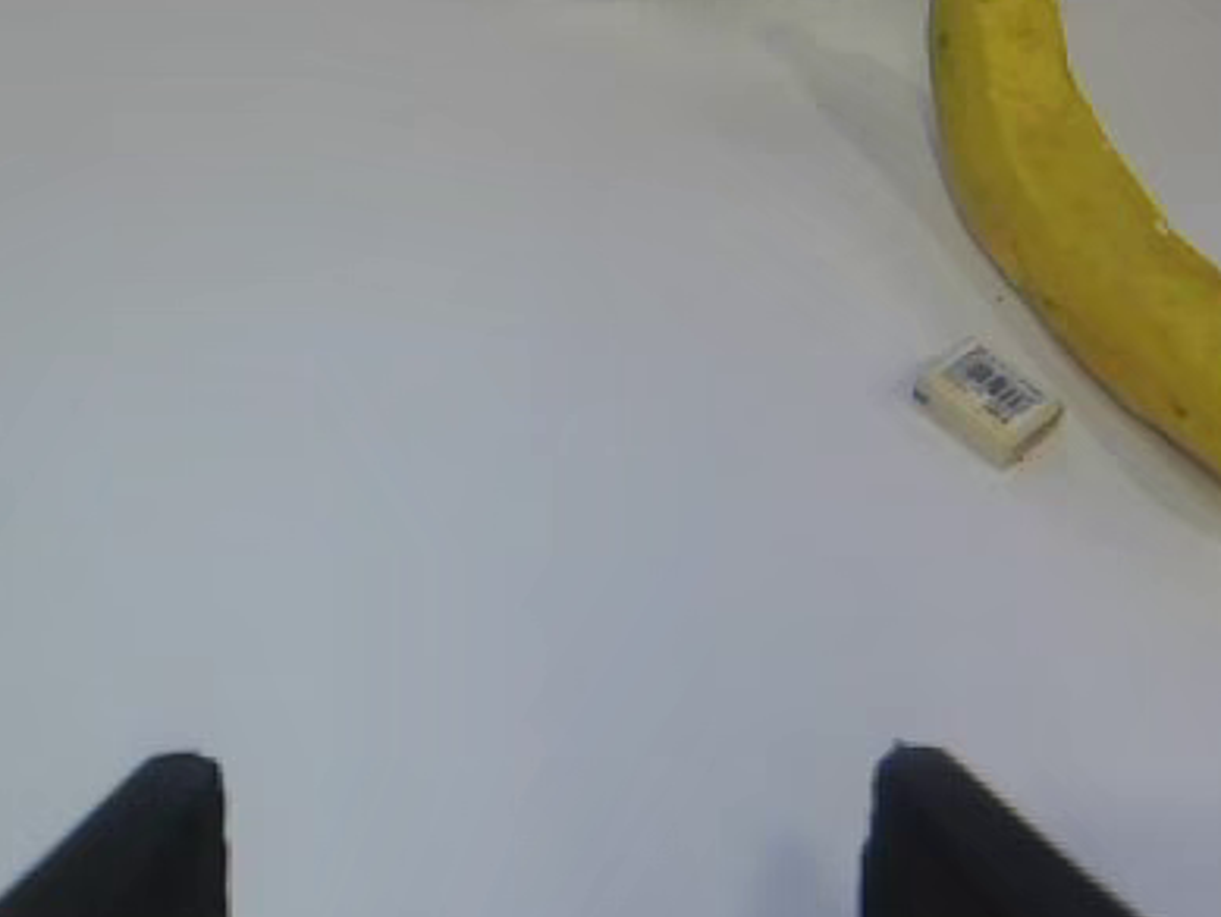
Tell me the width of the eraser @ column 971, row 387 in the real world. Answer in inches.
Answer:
Approx. 1.3 in
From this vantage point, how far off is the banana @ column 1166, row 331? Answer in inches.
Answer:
Approx. 15.4 in
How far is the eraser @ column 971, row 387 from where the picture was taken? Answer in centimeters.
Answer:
Approx. 40.8 cm
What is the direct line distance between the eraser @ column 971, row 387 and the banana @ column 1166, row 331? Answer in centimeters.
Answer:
Approx. 4.9 cm
